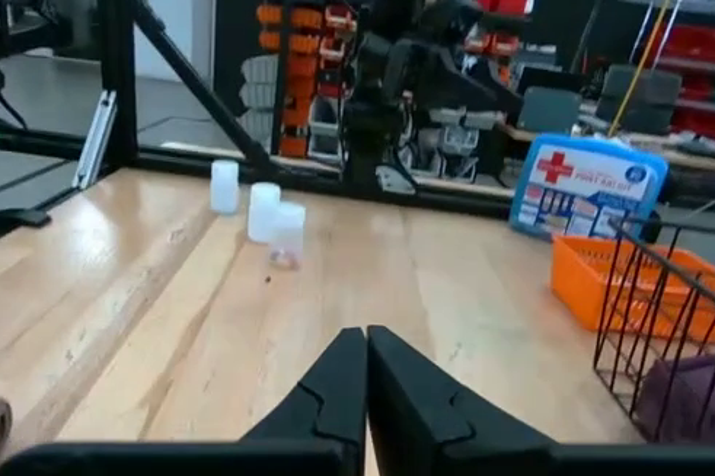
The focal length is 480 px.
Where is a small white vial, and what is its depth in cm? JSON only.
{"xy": [224, 169], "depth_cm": 57.7}
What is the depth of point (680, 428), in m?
0.283
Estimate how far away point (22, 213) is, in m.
0.507
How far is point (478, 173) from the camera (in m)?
2.541
